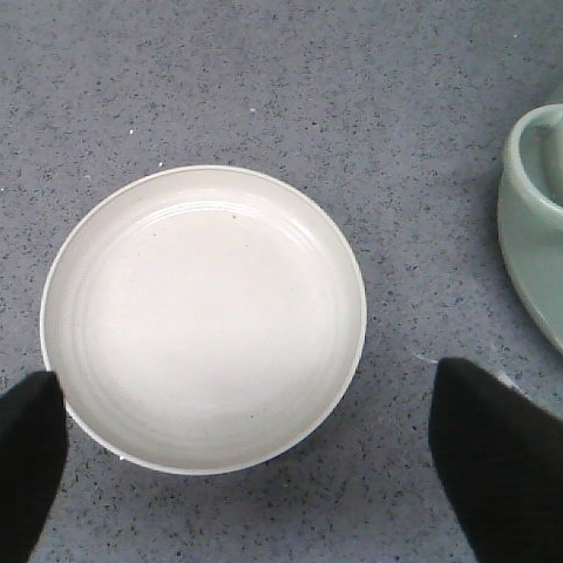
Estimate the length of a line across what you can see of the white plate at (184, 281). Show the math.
True size ~ 19.4 cm
Endpoints: (135, 181), (272, 456)
Apparent size = sqrt((272 - 135)**2 + (456 - 181)**2) = 307 px
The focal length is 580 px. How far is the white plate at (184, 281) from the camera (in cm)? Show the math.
Distance from the camera = focal length * true size / apparent size = 580 * 19.4 / 307 = 36.7 cm
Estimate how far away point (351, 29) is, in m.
0.487
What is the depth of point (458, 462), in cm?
11.0
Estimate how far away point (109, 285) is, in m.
0.374
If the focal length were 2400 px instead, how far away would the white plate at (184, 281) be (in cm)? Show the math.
Distance from the camera = focal length * true size / apparent size = 2400 * 19.4 / 307 = 151.7 cm
